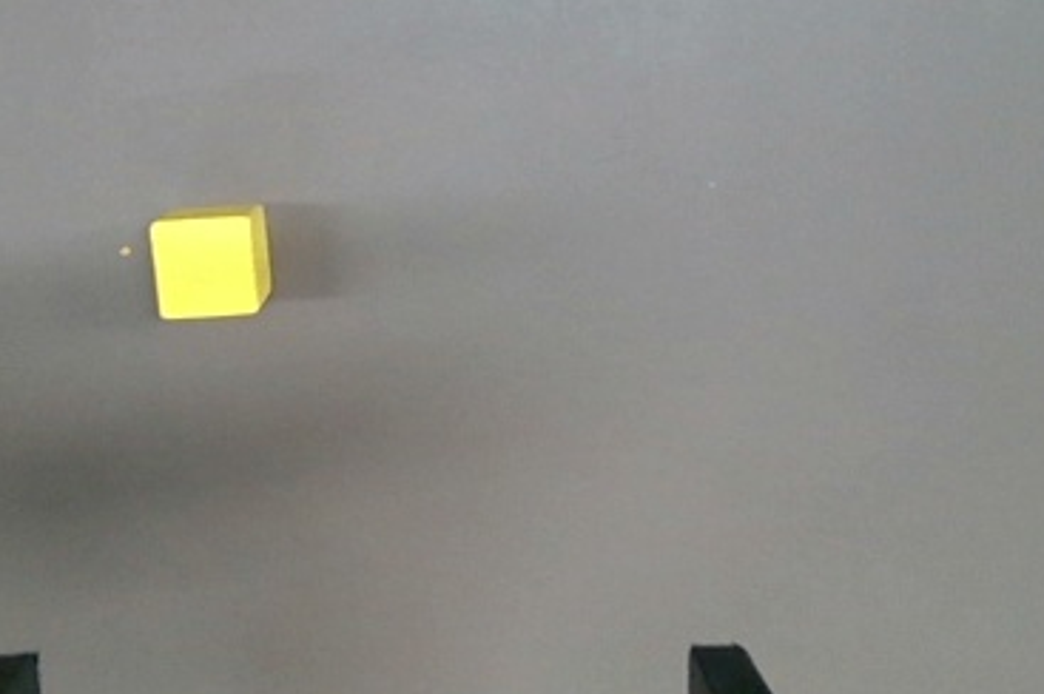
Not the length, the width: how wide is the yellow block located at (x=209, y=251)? 55 mm
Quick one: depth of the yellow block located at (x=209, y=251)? 534 mm
